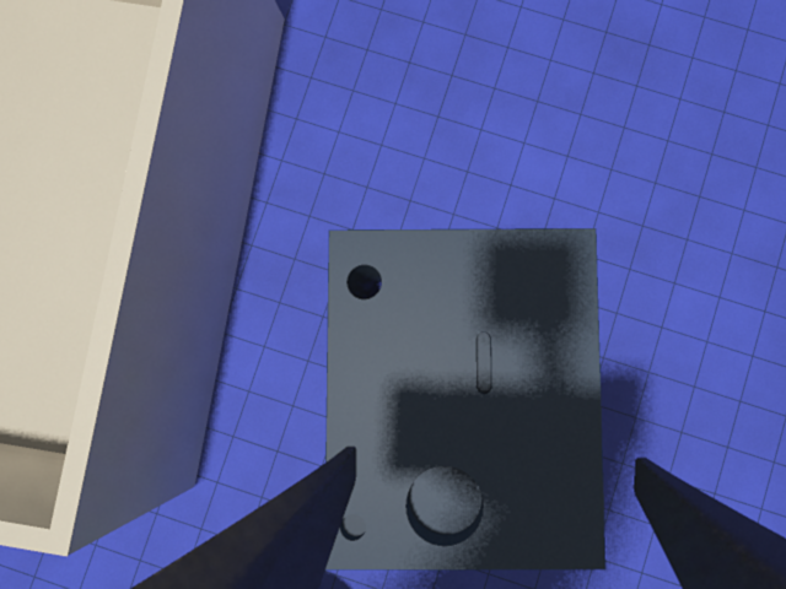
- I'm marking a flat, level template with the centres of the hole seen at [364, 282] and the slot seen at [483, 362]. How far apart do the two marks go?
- 6.3 centimetres
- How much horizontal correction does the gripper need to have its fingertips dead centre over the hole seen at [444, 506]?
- 3.8 centimetres
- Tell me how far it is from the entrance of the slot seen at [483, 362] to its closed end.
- 0.9 centimetres
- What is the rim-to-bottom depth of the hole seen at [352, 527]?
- 0.7 centimetres
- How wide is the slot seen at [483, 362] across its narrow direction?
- 0.7 centimetres
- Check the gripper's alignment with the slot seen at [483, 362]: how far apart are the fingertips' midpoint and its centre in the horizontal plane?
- 2.5 centimetres
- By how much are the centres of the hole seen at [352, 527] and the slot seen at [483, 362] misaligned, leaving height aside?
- 8.9 centimetres
